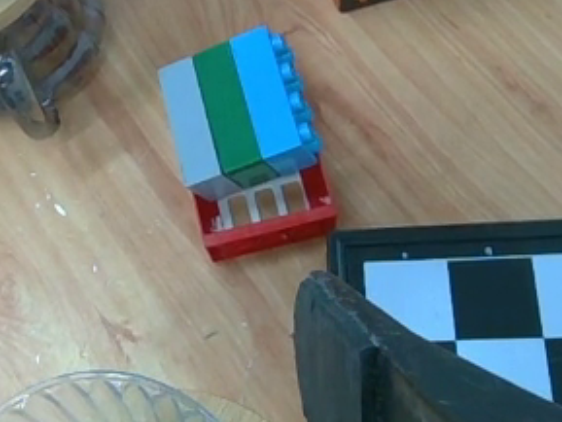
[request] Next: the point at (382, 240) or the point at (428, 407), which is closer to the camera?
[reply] The point at (428, 407).
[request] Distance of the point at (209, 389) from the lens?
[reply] 41 cm.
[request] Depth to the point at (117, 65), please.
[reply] 46 cm.
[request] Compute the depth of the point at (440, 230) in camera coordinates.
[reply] 39 cm.
